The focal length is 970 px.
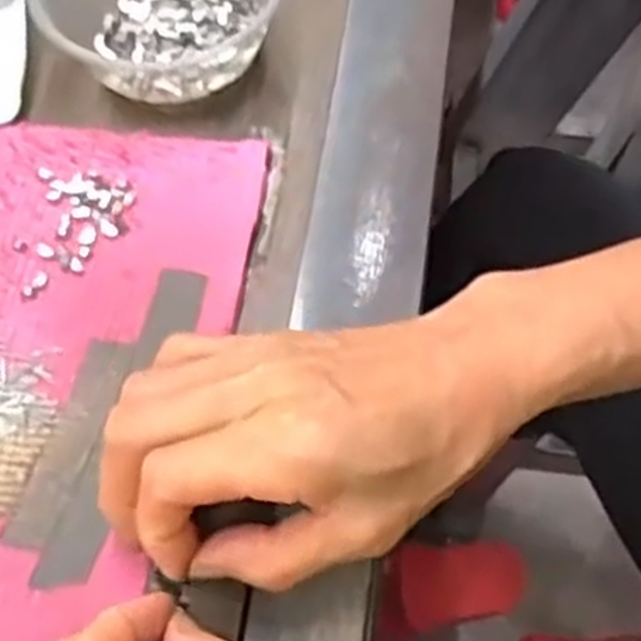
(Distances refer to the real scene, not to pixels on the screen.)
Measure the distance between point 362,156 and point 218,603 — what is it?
0.630 feet

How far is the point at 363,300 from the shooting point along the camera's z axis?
380mm

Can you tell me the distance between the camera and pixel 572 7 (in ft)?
2.933

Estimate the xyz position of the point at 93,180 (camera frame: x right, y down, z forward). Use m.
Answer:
(-0.093, -0.058, 0.403)

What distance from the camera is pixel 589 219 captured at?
60.6 cm

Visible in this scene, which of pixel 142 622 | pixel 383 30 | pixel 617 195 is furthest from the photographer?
pixel 617 195

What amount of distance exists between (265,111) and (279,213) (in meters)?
0.056

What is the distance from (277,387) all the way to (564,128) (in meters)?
0.853

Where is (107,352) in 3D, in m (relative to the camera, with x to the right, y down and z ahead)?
(-0.080, 0.012, 0.370)

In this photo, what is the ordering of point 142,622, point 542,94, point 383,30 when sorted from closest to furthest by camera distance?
point 142,622, point 383,30, point 542,94

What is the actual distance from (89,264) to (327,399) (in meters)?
0.146

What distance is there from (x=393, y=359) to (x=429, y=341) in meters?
0.017

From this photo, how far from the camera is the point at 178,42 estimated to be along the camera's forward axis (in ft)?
1.432

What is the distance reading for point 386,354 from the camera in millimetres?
302

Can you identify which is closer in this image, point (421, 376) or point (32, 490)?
point (421, 376)

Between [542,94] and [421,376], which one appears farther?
[542,94]

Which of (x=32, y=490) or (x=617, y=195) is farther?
(x=617, y=195)

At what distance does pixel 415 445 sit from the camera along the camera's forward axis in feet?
0.946

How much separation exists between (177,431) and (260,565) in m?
0.050

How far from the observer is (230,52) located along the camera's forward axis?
0.424m

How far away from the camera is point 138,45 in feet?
1.442

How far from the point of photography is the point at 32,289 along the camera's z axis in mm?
383

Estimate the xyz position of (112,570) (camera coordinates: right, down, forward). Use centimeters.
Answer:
(-6.9, 8.3, 33.5)
